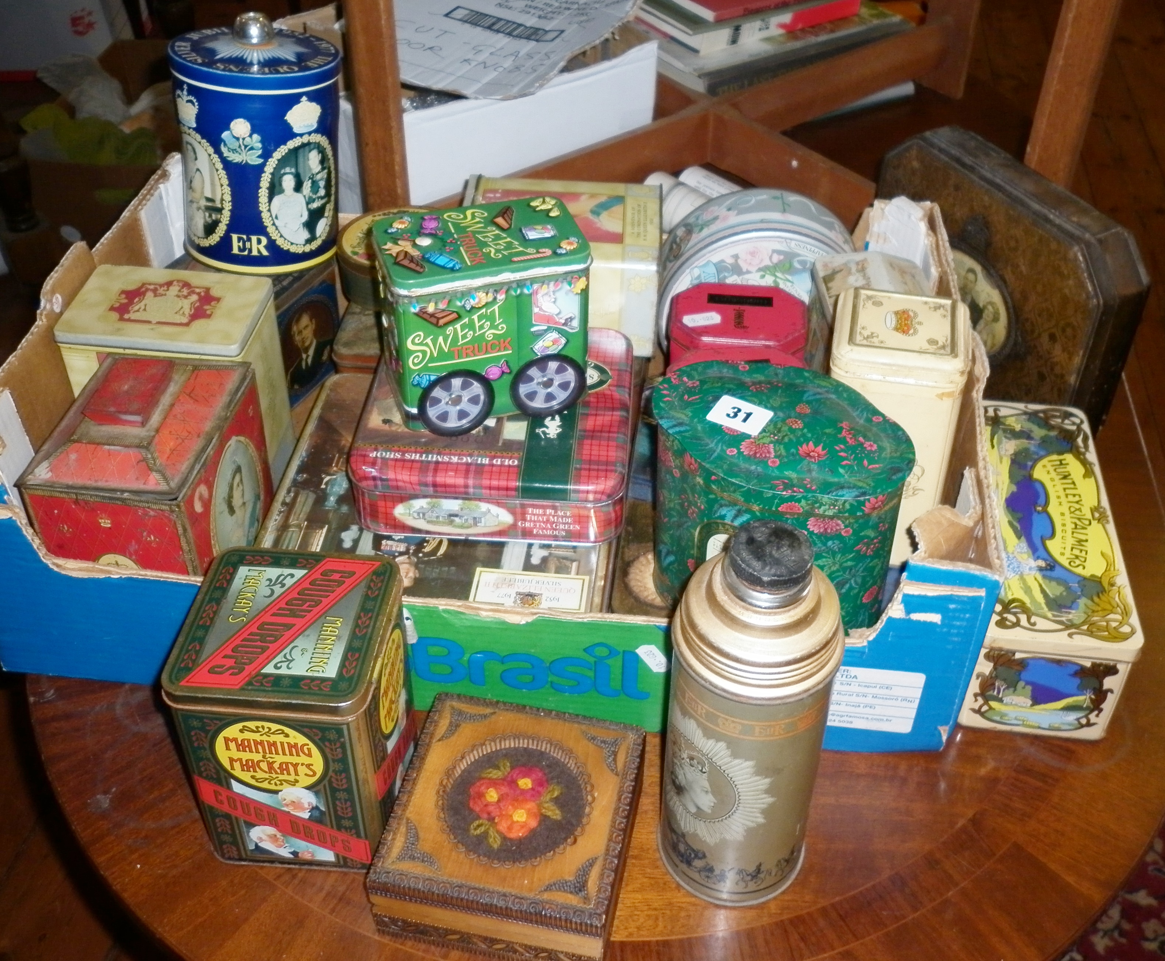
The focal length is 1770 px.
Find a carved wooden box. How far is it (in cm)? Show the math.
Location: (510, 832)
Edges: (412, 937), (610, 722)
Apparent span = sqrt((610 - 412)**2 + (937 - 722)**2) = 292 px
Actual span ~ 17.5 cm
Depth = focal length * actual span / apparent span = 1770 * 17.5 / 292 = 106.1 cm
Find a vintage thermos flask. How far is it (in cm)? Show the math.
Location: (747, 713)
Edges: (723, 902), (771, 521)
Apparent span = sqrt((771 - 723)**2 + (902 - 521)**2) = 384 px
Actual span ~ 21.7 cm
Depth = focal length * actual span / apparent span = 1770 * 21.7 / 384 = 100.0 cm
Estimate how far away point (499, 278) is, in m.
1.161
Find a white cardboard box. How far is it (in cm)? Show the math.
Location: (510, 128)
Edges: (338, 182), (655, 84)
Apparent span = sqrt((655 - 338)**2 + (182 - 84)**2) = 332 px
Actual span ~ 29.3 cm
Depth = focal length * actual span / apparent span = 1770 * 29.3 / 332 = 156.2 cm
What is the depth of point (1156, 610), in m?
1.268
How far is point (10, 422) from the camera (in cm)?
119.4
